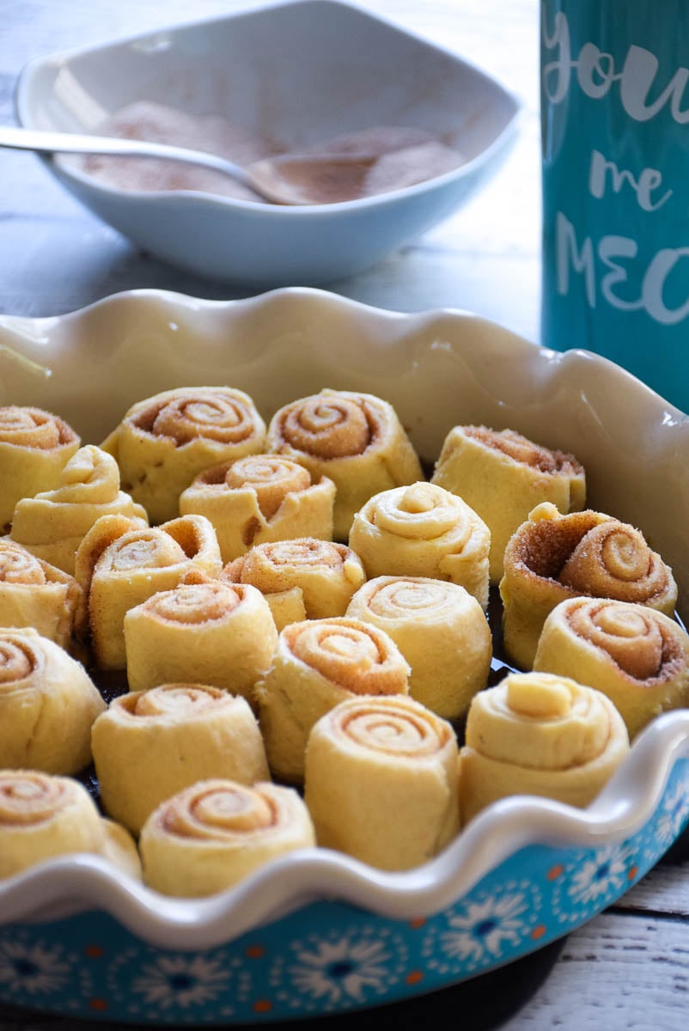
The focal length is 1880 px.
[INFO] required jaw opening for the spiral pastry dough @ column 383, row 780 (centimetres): 4.0
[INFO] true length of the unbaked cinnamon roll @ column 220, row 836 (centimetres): 4.1
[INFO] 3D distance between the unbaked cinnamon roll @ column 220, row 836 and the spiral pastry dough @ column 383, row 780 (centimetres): 4.6
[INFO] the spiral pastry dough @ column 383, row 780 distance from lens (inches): 18.5
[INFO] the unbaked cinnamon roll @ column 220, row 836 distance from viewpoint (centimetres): 45.0
